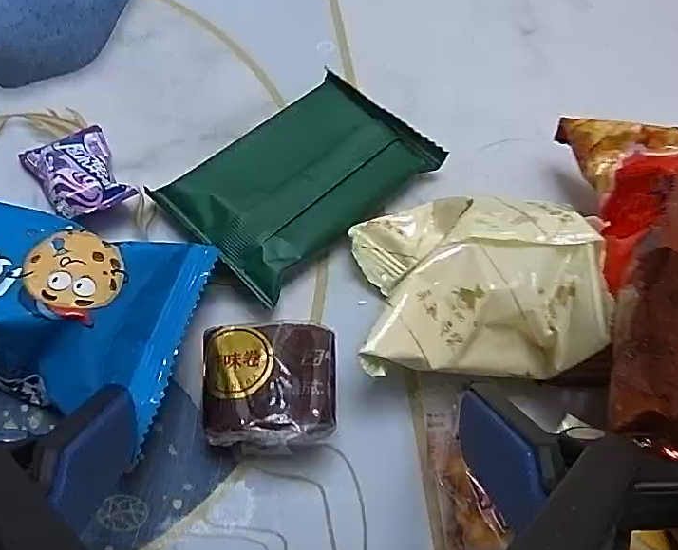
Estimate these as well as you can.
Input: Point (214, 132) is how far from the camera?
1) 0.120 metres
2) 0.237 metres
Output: 2
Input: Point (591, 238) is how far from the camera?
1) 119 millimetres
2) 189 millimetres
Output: 2
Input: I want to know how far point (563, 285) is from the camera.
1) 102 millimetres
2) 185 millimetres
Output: 2
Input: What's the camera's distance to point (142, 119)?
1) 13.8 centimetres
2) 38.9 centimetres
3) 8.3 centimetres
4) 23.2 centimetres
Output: 4
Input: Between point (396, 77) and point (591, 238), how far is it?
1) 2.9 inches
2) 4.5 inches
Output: 2
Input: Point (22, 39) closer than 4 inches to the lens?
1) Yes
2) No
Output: 2
